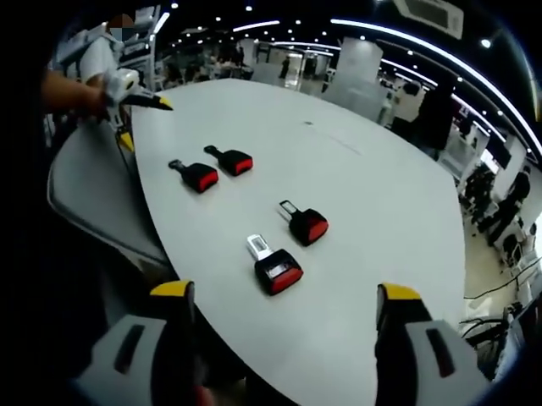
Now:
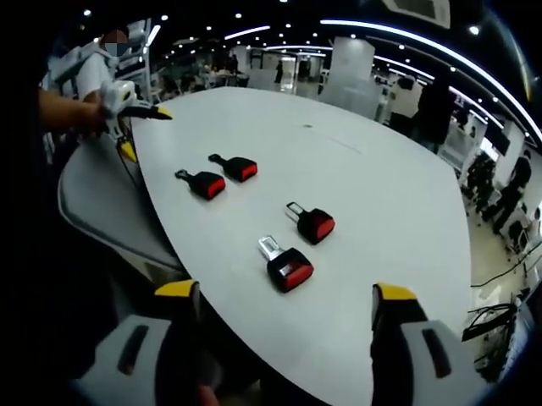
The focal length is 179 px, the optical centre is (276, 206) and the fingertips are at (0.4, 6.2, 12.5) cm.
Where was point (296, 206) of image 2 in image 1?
[290, 205]
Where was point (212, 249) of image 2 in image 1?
[200, 244]
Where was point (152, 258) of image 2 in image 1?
[140, 252]
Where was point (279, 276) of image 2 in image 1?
[266, 278]
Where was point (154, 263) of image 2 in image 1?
[142, 257]
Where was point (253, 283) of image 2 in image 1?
[239, 284]
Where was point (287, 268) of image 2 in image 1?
[276, 270]
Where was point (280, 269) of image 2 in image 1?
[268, 271]
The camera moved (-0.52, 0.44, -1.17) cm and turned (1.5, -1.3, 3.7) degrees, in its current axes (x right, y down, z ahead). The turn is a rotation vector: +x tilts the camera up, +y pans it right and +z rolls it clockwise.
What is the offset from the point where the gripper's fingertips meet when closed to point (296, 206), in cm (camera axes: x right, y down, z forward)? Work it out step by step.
Same point in image 1: (290, 205)
Lens distortion: small
Without the rotation = (290, 205) rotated by (-1.5, 1.3, -3.7) degrees = (294, 209)
Disparity in y = 209 - 206 = 3 px, too small to triangulate
Depth: about 32.5 cm
Right of the camera = (x - centre x) * depth / focal length = (296 - 276) * 32.5 / 179 = 3.6 cm
Down from the camera = (y - centre y) * depth / focal length = (206 - 206) * 32.5 / 179 = 0.0 cm
From the fingertips = (right, down, depth) - fingertips = (3.6, 0.0, 32.5) - (0.4, 6.2, 12.5) = (3.2, -6.2, 20.0) cm
Would the fingertips close on that exact spot? no
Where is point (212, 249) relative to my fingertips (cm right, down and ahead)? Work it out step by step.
Same point in image 1: (200, 244)
Lens distortion: small
Without the rotation = (200, 244) rotated by (-1.5, 1.3, -3.7) degrees = (207, 253)
Disparity in x = 207 - 212 = -5 px, too small to triangulate
Depth: about 25.8 cm
Right of the camera: about -9.8 cm
Down from the camera: about 6.6 cm
From the fingertips = (right, down, depth) - fingertips = (-9.8, 6.6, 25.8) - (0.4, 6.2, 12.5) = (-10.2, 0.4, 13.3) cm
Would the fingertips close on that exact spot? no
